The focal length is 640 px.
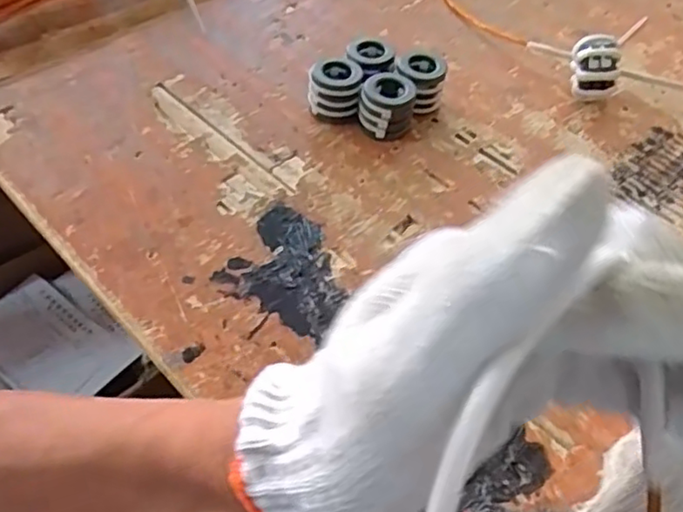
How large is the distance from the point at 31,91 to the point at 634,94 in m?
0.599

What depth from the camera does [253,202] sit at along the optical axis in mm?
529

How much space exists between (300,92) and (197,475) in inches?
19.09

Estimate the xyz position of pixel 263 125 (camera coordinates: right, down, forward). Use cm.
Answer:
(-7.2, -12.1, 59.0)

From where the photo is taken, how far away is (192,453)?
0.204 metres

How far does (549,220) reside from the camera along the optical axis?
0.135 meters

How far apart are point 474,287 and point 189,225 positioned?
40.0cm

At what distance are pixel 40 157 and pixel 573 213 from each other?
0.520m

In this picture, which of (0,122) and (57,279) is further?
(57,279)

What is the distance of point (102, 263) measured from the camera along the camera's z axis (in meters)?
0.482

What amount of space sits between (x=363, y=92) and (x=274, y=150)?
95mm

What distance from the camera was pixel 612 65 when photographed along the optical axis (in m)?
0.613

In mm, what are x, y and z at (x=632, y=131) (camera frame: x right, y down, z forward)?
(288, -124, 628)

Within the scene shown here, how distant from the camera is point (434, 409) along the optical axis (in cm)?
14.9

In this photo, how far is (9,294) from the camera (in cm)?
100.0

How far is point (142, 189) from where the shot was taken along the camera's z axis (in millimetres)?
532

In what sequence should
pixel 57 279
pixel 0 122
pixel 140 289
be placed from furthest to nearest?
pixel 57 279 → pixel 0 122 → pixel 140 289

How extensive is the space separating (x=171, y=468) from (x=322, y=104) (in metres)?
0.436

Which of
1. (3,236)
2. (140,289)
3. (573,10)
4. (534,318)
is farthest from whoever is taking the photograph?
(3,236)

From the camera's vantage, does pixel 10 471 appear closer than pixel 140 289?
Yes

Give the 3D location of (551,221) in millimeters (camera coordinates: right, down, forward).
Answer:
(44, -7, 134)

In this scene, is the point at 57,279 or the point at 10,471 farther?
the point at 57,279

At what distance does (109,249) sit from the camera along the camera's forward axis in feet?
1.601
